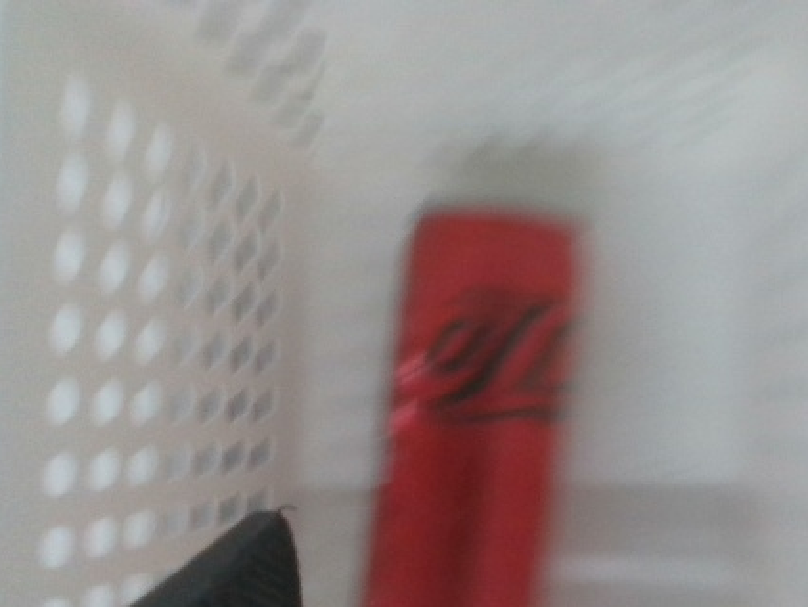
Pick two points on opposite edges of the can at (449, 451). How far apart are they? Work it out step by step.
Physical size ≈ 4.5 cm
Opposite edges: (387, 444), (552, 465)
Size in pixels = √((552 − 387)² + (465 − 444)²) = 166 px
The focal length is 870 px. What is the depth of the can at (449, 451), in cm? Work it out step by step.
Distance from the camera = focal length × physical size ÷ size in pixels = 870 × 4.5 ÷ 166 = 23.6 cm
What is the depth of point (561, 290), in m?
0.237
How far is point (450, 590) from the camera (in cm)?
22.5
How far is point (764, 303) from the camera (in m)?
0.290
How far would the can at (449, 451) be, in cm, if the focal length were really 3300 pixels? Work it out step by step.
Distance from the camera = focal length × physical size ÷ size in pixels = 3300 × 4.5 ÷ 166 = 89.5 cm
